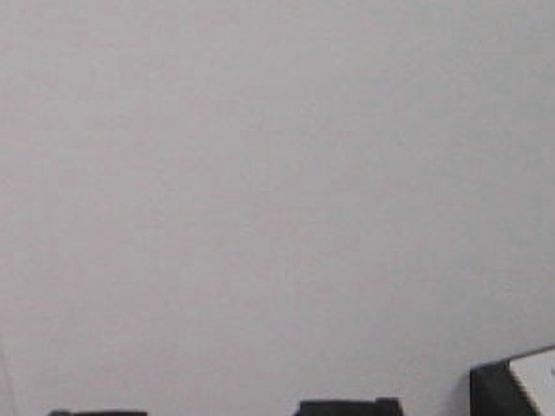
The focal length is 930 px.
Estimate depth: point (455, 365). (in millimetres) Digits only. 911
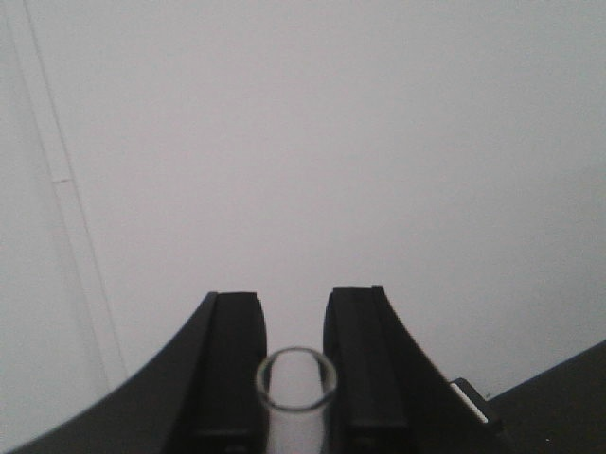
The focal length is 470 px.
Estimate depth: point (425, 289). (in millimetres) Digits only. 880
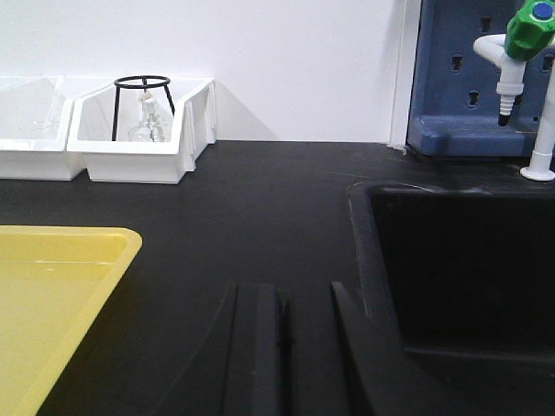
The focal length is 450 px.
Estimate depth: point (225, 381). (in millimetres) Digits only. 81
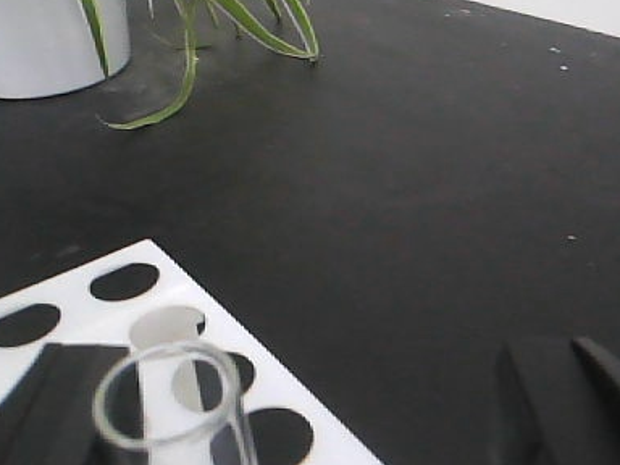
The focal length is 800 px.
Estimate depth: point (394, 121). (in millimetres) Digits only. 584
